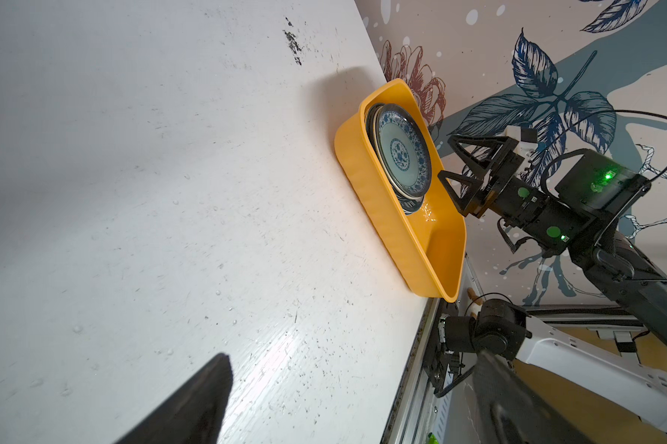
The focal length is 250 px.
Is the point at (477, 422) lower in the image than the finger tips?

Yes.

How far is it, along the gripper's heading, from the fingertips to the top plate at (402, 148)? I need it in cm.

38.3 cm.

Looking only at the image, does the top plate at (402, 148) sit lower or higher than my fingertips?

Higher.

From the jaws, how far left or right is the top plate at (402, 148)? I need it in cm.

Right: 9.3 cm.

